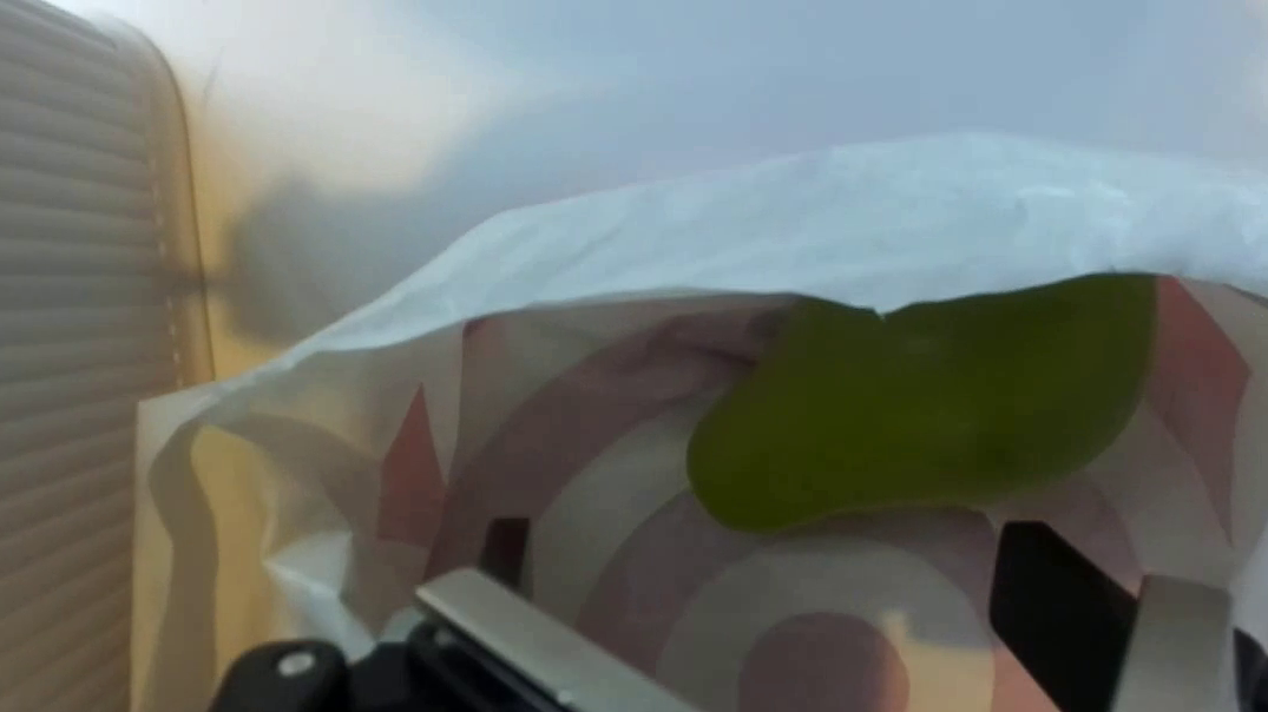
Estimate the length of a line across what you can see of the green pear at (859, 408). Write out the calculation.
Physical span ≈ 8.6 cm
Endpoints: (701, 422), (1143, 385)
Span in pixels = √((1143 - 701)² + (422 - 385)²) = 444 px
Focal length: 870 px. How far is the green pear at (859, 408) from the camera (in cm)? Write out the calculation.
Depth = focal length · physical span / span in pixels = 870 · 8.6 / 444 = 16.9 cm
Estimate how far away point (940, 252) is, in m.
0.14
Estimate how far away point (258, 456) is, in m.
0.15
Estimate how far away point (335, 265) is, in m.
0.21
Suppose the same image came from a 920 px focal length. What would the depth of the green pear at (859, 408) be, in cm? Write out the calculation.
Depth = focal length · physical span / span in pixels = 920 · 8.6 / 444 = 17.8 cm
